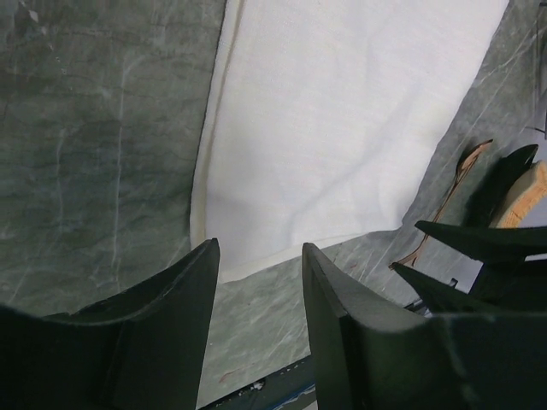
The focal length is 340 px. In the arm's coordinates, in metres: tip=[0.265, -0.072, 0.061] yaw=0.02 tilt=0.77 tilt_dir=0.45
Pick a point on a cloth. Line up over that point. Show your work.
Cloth: at (337, 96)
Spot straight below the gripper: (198, 199)
Offset right in the picture ≈ 0.103 m
Offset up in the picture ≈ 0.039 m
Picture right, in the arm's axes = (cos(yaw), sin(yaw)) = (cos(0.02), sin(0.02)) = (1.000, 0.020)
Picture up, in the arm's axes = (-sin(yaw), cos(yaw)) = (-0.020, 1.000)
Move = offset right × picture right + offset up × picture up = 0.103 × (1.000, 0.020) + 0.039 × (-0.020, 1.000) = (0.102, 0.041) m
Goal = tip + move = (0.265, -0.072) + (0.102, 0.041) = (0.367, -0.031) m
Distance to move = √(0.102² + 0.041²) = 0.110 m
Lined up already (within 0.02 m)? 0.110 ≥ 0.02, so no
